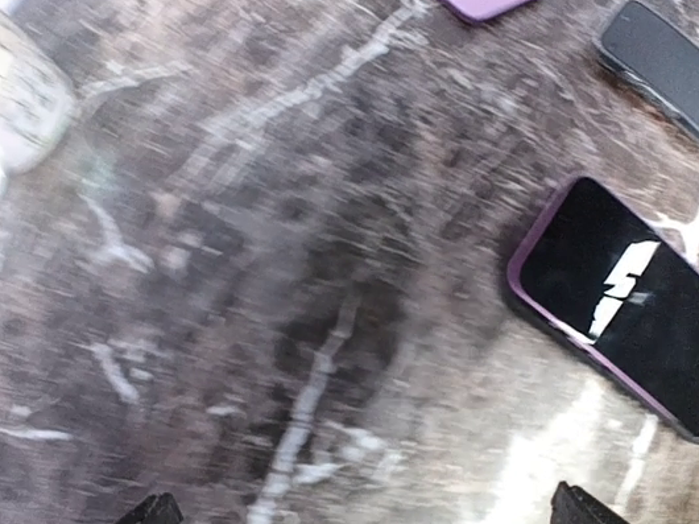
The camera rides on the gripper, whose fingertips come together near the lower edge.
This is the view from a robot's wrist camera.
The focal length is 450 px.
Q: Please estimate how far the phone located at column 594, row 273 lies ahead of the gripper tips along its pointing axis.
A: About 11.5 centimeters
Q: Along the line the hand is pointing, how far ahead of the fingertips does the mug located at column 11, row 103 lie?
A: About 16.4 centimeters
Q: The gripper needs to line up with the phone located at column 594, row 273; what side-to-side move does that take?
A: 10.8 centimeters to the right
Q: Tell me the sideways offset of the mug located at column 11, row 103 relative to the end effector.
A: 21.0 centimeters to the left
